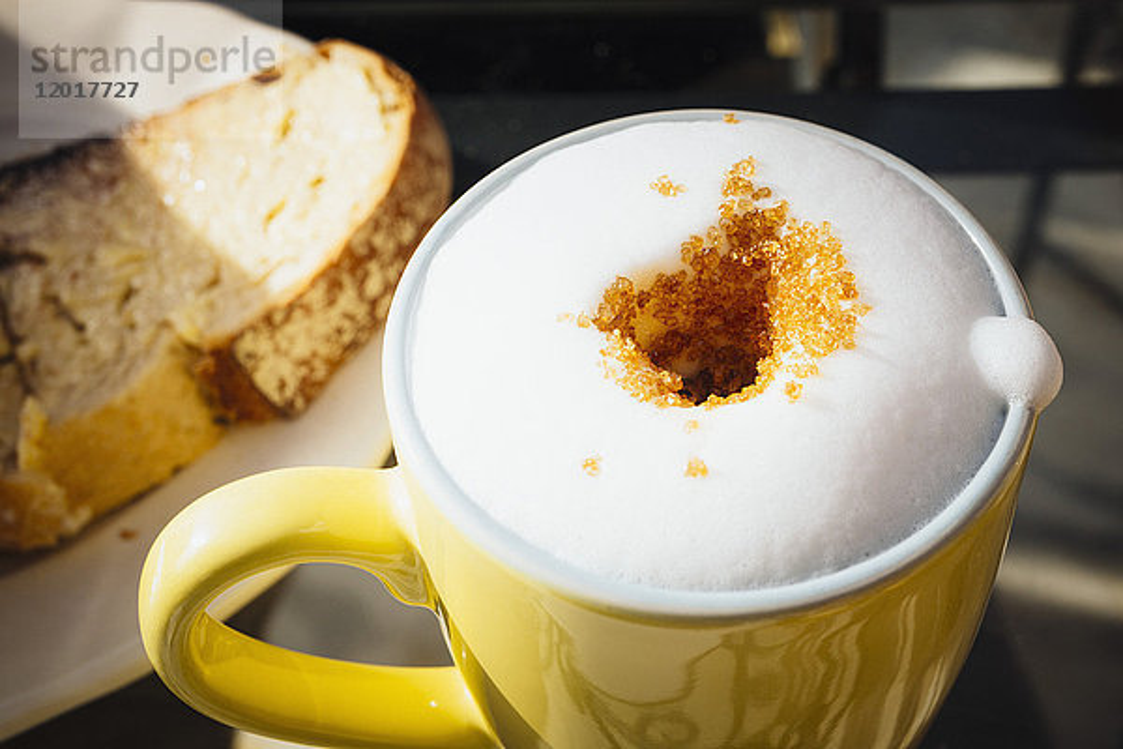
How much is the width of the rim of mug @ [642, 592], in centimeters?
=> 8.0 cm
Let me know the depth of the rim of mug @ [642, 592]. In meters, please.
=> 0.203 m
